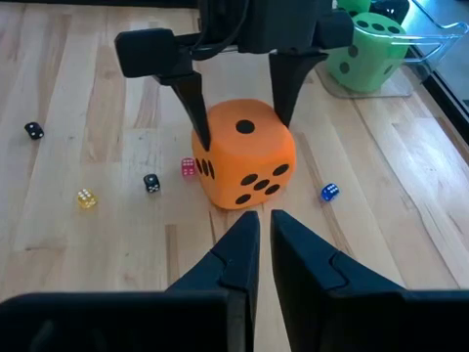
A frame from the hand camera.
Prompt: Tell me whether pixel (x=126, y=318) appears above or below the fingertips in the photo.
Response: Pixel (x=126, y=318) appears below the fingertips in the photo.

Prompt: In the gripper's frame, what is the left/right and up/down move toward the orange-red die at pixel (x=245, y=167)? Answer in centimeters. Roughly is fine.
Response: It's 1 centimeter to the left and 3 centimeters down in the gripper's frame.

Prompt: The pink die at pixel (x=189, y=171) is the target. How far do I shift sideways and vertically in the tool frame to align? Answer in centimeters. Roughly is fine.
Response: To center the pink die at pixel (x=189, y=171) on the tool axis, the gripper moves 7 centimeters to the left and 6 centimeters down.

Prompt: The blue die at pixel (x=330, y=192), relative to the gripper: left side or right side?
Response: Confirmed: right.

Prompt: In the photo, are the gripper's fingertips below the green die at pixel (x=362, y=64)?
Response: Yes.

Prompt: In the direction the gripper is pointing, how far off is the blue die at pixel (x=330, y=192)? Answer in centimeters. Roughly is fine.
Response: Estimated 22 centimeters.

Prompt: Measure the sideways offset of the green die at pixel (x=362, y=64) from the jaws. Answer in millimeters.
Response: Looks like 147 millimeters to the right.

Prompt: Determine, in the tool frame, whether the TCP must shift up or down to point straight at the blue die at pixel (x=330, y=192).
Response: In the gripper's own frame, pointing straight at the blue die at pixel (x=330, y=192) requires the gripper to move down.

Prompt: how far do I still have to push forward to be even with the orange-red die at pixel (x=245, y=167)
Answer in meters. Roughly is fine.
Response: About 0.16 meters, forward only.

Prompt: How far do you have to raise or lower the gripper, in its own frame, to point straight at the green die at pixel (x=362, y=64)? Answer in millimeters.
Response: In the gripper's frame, the vertical correction needed to align with the green die at pixel (x=362, y=64) is 45 millimeters up.

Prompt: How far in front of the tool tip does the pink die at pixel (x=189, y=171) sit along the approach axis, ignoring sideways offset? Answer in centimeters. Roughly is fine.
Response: 23 centimeters forward.

